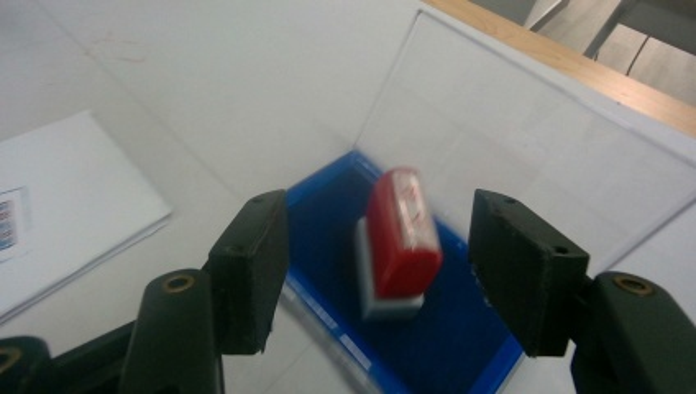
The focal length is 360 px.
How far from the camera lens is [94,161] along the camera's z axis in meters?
0.205

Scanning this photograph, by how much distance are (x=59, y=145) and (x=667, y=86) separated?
213.2 centimetres

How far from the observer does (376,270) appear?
0.149 meters

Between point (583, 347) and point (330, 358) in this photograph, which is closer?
point (583, 347)

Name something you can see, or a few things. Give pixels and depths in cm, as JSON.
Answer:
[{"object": "red stamp", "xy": [401, 238], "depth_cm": 13.7}]

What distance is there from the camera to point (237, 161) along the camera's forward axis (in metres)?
0.220

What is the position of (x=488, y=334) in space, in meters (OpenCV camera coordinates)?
(0.063, 0.061, 0.158)

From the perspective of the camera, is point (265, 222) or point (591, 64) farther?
point (591, 64)

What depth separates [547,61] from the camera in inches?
14.74

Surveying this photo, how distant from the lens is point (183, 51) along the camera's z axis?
0.926 feet

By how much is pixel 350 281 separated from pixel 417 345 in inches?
1.57

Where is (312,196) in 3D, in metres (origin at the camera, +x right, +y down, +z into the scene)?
(-0.019, 0.000, 0.192)

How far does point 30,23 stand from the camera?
28.1cm

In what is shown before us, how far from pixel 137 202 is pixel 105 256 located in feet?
0.106

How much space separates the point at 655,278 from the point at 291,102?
0.254 meters

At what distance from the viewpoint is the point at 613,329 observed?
0.057 meters

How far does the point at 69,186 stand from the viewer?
0.194 m

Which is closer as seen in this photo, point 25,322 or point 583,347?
point 583,347
